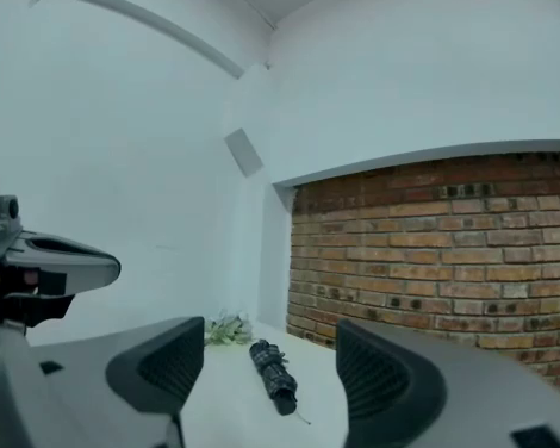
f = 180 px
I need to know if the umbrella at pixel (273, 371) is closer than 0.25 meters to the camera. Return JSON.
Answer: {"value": false}
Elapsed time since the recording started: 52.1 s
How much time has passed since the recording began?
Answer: 52.1 s
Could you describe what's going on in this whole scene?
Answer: A gripper with two dark, ridged fingers reaches over a white table, where a dark, patterned folded umbrella lies. Behind it is a bit of greenery, and part of another robot shows at the left. The room has tall white walls with a recessed section of exposed brick on the right.
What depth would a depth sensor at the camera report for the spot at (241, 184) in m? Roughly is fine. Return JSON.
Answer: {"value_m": 0.94}
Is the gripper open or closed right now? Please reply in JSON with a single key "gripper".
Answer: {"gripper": "open"}
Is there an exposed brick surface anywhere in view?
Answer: Yes, there is an exposed brick surface.
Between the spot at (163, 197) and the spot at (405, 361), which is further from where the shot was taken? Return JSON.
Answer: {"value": "spot at (163, 197)"}
